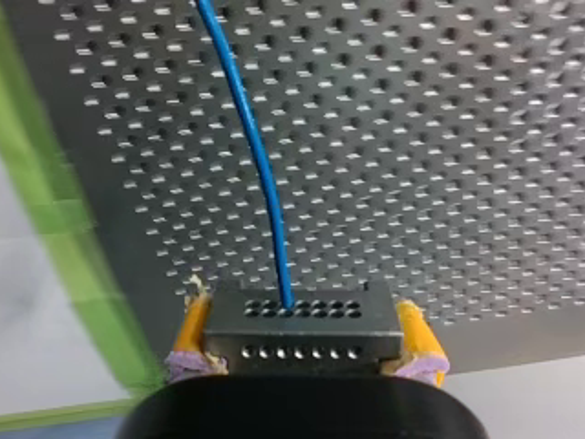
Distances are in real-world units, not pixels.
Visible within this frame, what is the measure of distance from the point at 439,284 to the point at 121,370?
28.2 centimetres

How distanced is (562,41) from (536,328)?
9.18 inches

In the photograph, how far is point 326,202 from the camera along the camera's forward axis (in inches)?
14.80

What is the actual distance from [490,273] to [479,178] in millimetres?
84

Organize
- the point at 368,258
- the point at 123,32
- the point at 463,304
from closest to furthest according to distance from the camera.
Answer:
the point at 123,32
the point at 368,258
the point at 463,304

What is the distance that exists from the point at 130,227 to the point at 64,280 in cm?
7.8

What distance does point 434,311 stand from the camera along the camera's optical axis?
440 mm

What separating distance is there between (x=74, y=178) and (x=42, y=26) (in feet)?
0.322

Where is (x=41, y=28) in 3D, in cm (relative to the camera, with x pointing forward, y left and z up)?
(31.3, 14.0, 10.6)

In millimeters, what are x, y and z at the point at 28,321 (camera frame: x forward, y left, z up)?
(449, 215, -83)

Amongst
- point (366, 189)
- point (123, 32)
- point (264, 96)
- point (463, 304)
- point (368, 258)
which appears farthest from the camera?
point (463, 304)

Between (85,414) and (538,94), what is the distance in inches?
18.86

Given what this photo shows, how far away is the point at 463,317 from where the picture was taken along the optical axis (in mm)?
438

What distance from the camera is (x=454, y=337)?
17.78 inches

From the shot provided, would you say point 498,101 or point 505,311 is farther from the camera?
point 505,311

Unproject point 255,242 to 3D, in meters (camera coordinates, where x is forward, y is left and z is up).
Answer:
(0.397, 0.027, -0.017)

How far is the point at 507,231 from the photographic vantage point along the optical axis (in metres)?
0.389

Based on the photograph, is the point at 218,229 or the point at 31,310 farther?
the point at 31,310

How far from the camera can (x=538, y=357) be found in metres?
0.466

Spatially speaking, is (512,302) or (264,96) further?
(512,302)

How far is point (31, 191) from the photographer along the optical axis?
375 mm

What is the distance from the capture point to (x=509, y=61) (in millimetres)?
319

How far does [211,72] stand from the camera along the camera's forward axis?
1.066ft
